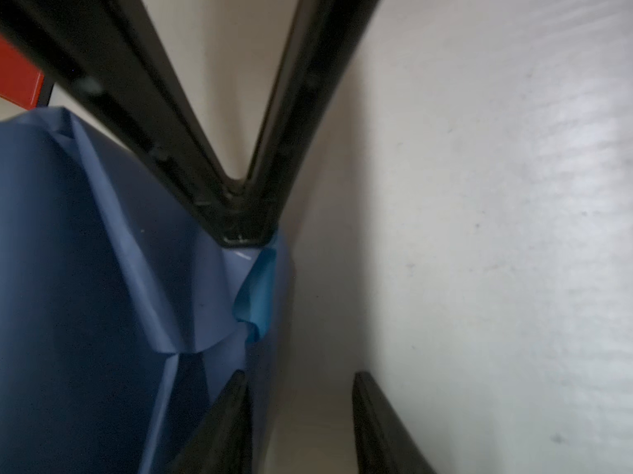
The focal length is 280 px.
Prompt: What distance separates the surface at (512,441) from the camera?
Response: Around 8.2 cm.

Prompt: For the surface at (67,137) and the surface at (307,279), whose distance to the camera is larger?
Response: The surface at (307,279).

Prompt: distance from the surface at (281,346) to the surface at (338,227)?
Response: Around 5.2 cm.

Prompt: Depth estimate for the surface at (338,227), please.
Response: Around 10.9 cm.

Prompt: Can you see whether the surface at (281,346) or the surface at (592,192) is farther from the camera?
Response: The surface at (281,346).

